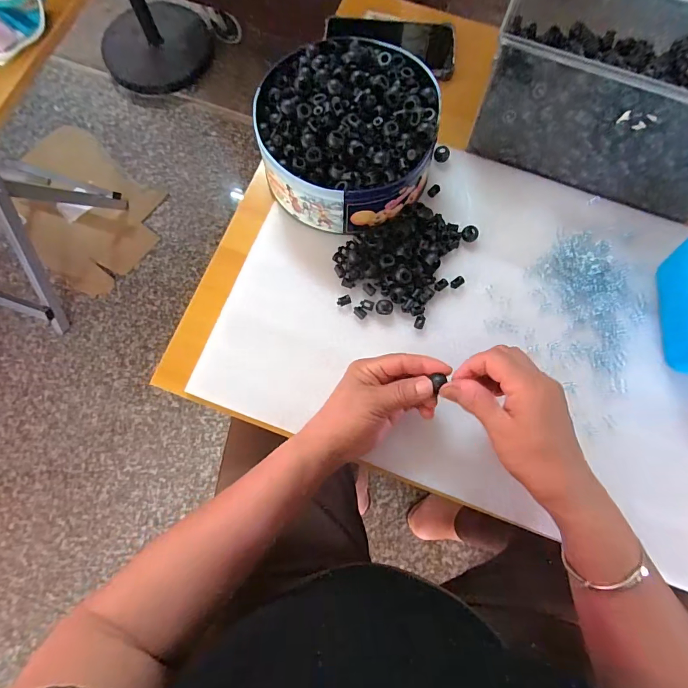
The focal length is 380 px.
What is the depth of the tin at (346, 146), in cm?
40.5
